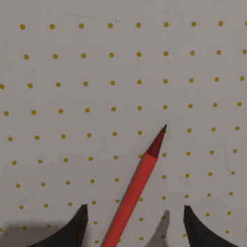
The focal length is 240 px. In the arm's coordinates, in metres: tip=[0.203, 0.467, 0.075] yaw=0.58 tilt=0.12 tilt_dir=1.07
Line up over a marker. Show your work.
Marker: at (134, 191)
Going straight down, the gripper lands at: (133, 202)
Gap right in the picture ≈ 0.000 m
Gap up in the picture ≈ 0.008 m
Picture right, in the arm's axes = (cos(yaw), sin(yaw)) = (cos(0.58), sin(0.58)) = (0.836, 0.548)
Picture up, in the arm's axes = (-sin(yaw), cos(yaw)) = (-0.548, 0.836)
Move = gap right * picture right + gap up * picture up = 0.000 * (0.836, 0.548) + 0.008 * (-0.548, 0.836) = (-0.004, 0.007) m
Goal = tip + move = (0.203, 0.467) + (-0.004, 0.007) = (0.199, 0.474) m
Distance to move = sqrt((-0.004)^2 + 0.007^2) = 0.008 m
Lined up before moving (within 0.02 m)? 0.008 < 0.02, so yes
